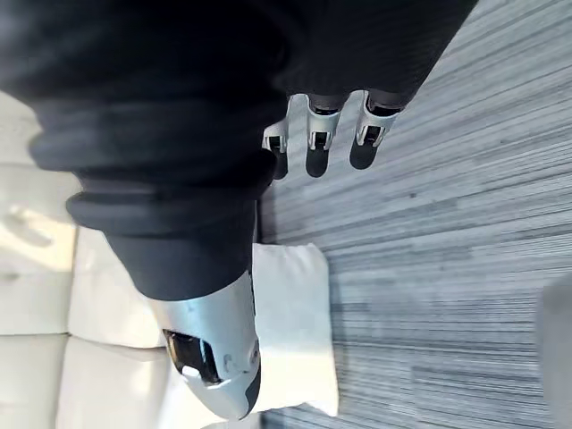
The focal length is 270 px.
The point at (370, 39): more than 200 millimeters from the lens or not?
No.
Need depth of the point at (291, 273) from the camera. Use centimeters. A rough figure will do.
73
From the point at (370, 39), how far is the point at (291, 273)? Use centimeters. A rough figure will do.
69
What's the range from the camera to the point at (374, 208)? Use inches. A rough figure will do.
27
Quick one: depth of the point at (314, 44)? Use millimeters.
64
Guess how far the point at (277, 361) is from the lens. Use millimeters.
617
